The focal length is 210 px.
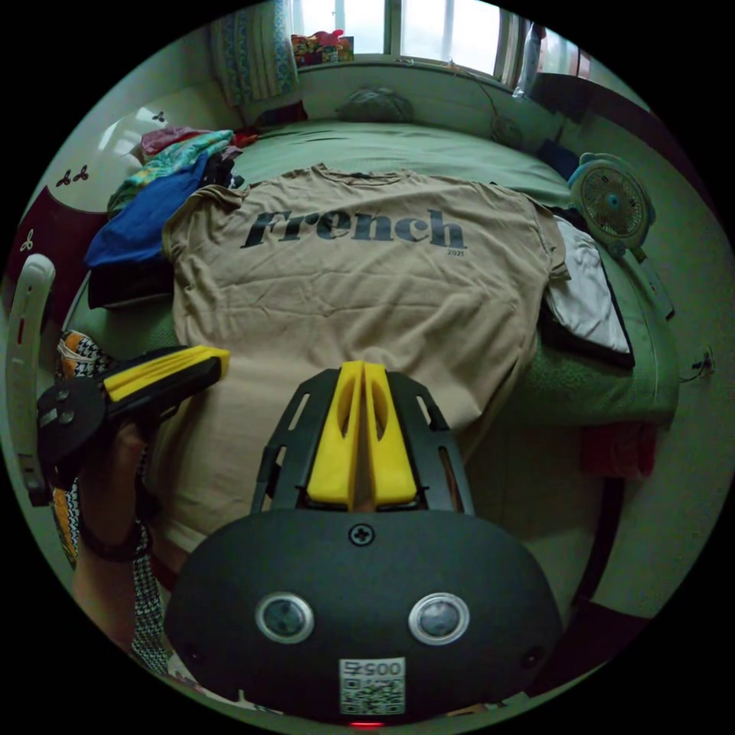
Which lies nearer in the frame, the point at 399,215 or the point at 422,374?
the point at 422,374

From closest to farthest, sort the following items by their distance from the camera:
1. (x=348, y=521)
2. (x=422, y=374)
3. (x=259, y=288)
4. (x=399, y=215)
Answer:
(x=348, y=521), (x=422, y=374), (x=259, y=288), (x=399, y=215)

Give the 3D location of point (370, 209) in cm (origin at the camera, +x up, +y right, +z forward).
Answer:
(28.7, 0.2, 31.4)

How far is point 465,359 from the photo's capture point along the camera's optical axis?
9.24 inches

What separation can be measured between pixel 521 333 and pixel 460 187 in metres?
0.34

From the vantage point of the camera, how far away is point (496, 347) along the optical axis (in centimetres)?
24.0

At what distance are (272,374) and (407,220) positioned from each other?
32.6 cm

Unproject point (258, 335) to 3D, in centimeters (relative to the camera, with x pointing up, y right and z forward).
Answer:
(4.8, -14.5, 25.4)

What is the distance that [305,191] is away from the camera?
34.4 cm

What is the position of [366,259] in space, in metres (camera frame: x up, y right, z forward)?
(0.159, -0.005, 0.278)

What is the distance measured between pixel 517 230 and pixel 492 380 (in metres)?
0.28

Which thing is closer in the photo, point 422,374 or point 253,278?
point 422,374

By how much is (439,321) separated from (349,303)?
0.11 meters

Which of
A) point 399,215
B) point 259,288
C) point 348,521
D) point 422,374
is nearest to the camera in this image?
point 348,521

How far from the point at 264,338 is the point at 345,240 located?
0.19 metres

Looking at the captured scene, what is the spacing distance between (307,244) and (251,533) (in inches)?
14.07

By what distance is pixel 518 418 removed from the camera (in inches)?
10.33

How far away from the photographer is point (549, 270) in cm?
23.0

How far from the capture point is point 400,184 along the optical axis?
1.164 ft

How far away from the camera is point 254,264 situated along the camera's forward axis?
0.29 m

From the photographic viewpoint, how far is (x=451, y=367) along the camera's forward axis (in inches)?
9.11

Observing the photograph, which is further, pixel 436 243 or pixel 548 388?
pixel 436 243

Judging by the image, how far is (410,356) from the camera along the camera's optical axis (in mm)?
230
